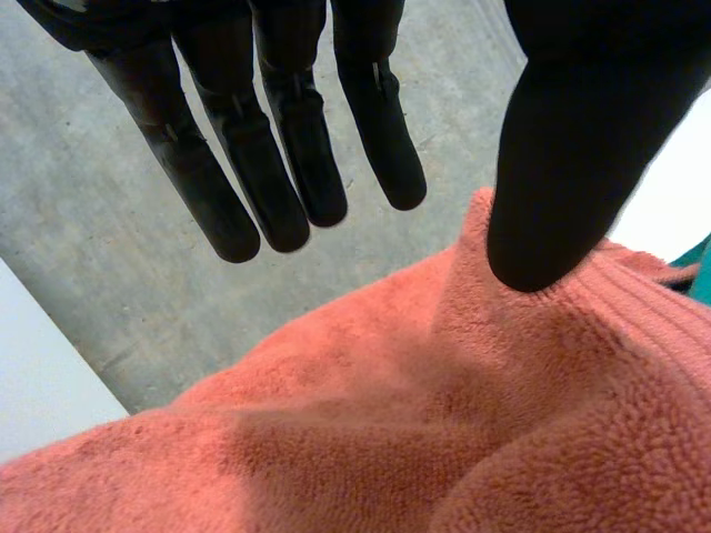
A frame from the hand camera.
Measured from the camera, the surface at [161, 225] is 433 mm away.
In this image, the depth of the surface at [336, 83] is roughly 460 mm.
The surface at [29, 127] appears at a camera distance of 405 mm.
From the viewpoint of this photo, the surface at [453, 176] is 493 mm away.
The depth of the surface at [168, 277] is 437 mm.
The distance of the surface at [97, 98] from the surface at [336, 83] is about 234 mm.
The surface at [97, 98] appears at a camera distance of 415 mm.
